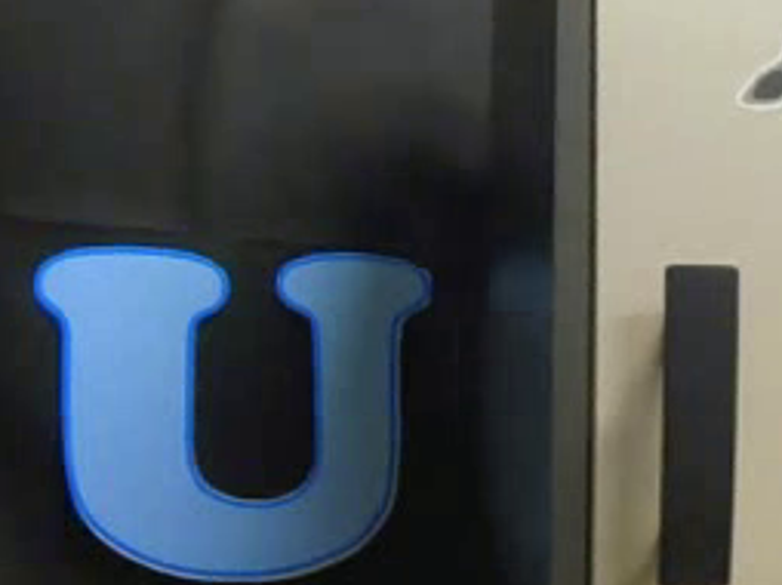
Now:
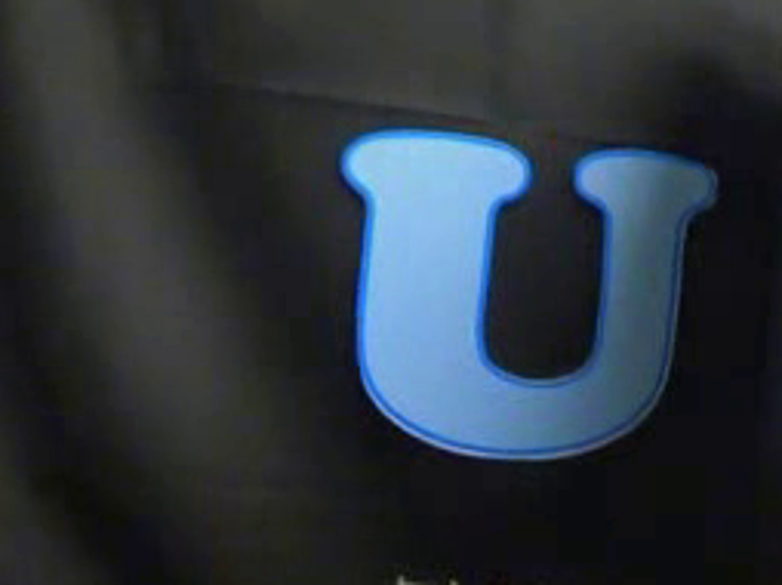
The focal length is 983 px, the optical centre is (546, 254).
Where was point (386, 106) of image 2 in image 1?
[77, 221]
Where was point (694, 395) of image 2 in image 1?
[421, 506]
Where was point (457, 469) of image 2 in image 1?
out of view
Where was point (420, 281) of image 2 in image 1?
[123, 403]
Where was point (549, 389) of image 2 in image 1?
[268, 508]
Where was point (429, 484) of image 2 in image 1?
out of view
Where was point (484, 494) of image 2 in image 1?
out of view
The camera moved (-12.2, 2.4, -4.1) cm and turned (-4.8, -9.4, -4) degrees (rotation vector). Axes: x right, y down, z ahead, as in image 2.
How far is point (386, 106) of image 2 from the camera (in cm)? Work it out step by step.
In image 1: (77, 221)
Lens distortion: too large to triangulate
Estimated depth ≈ 85.4 cm
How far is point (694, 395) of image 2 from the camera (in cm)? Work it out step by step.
In image 1: (421, 506)
Lens distortion: too large to triangulate
Estimated depth ≈ 88.8 cm
